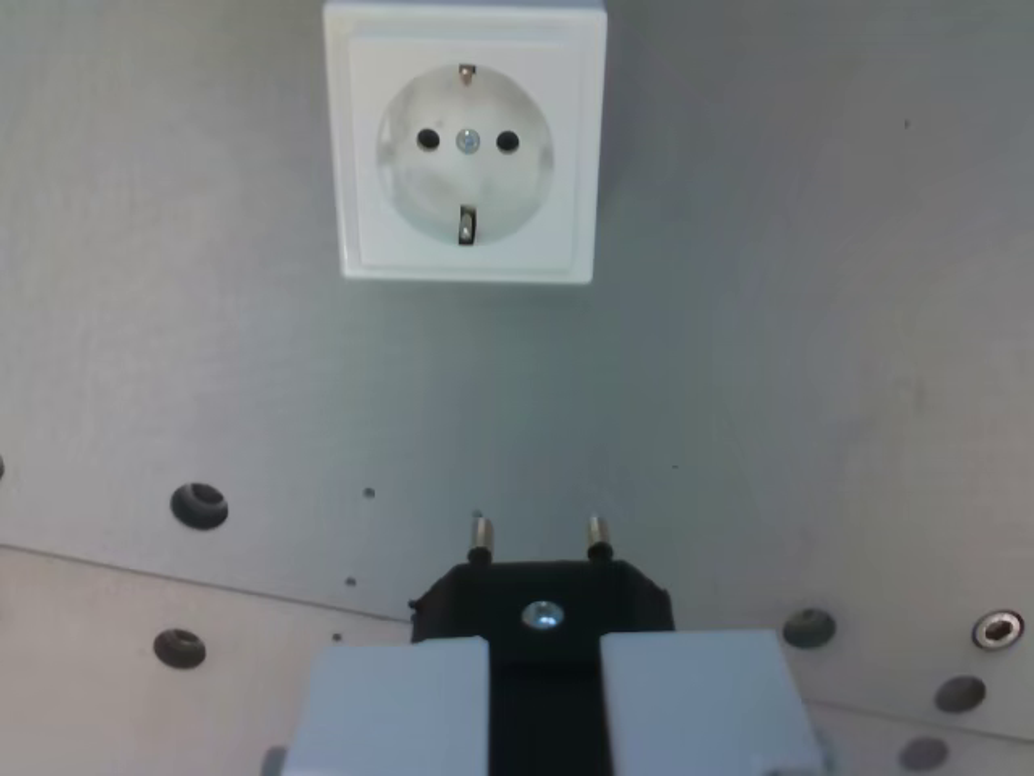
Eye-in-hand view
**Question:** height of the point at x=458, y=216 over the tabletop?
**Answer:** Its height is 36 millimetres.

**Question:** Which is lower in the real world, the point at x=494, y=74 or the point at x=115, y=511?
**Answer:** The point at x=115, y=511 is lower.

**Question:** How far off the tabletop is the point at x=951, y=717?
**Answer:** It's 0 millimetres up.

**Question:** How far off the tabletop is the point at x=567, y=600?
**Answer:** It's 178 millimetres up.

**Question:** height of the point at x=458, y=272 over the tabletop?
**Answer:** It's 49 millimetres up.

